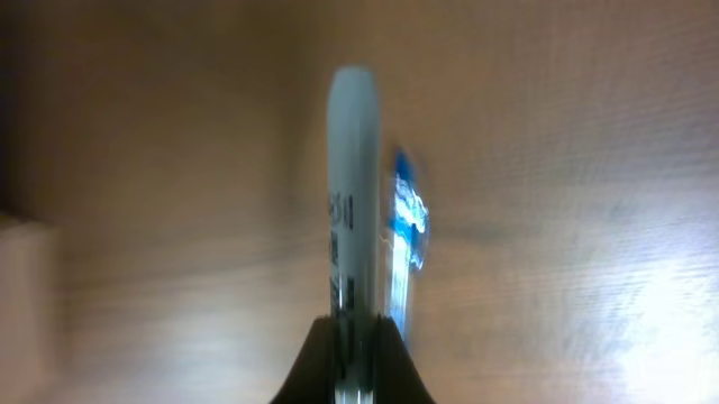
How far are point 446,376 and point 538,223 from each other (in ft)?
0.306

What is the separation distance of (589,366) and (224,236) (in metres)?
0.191

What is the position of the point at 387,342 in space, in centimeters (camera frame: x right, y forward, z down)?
(0.6, 7.7, 3.0)

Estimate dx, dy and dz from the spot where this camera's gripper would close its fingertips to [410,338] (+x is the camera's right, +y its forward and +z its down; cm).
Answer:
(2.8, 9.2, 3.6)

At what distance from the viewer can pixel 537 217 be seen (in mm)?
153

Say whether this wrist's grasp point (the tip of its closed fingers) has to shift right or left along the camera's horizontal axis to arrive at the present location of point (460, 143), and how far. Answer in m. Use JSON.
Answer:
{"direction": "right", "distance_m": 0.044}

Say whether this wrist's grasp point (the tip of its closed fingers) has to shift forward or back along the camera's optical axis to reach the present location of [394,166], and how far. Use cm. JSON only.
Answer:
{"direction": "forward", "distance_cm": 6.8}

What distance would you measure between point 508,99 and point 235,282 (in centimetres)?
16.7

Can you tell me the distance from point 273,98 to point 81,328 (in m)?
0.225

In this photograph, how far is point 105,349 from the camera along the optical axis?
25.5 centimetres

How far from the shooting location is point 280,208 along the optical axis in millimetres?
185

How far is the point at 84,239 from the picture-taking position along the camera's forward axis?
22.8cm

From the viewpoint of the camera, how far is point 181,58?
0.575 ft

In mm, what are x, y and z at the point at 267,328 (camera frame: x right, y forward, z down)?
(-51, 209, 73)

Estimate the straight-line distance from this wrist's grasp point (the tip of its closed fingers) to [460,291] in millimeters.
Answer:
92

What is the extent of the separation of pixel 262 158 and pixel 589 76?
0.467 feet

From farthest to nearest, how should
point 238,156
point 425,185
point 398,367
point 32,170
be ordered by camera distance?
point 32,170
point 238,156
point 425,185
point 398,367

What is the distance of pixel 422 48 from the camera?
0.480 ft

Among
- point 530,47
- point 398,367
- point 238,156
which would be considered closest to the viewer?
point 398,367

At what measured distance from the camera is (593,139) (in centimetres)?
14.0

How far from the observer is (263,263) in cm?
19.7

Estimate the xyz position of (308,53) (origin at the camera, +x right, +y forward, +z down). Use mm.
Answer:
(-21, 158, -64)

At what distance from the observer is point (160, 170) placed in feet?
0.648

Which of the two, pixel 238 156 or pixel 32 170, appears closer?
pixel 238 156

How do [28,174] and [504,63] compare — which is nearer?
[504,63]

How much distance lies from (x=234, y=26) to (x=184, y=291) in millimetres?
152
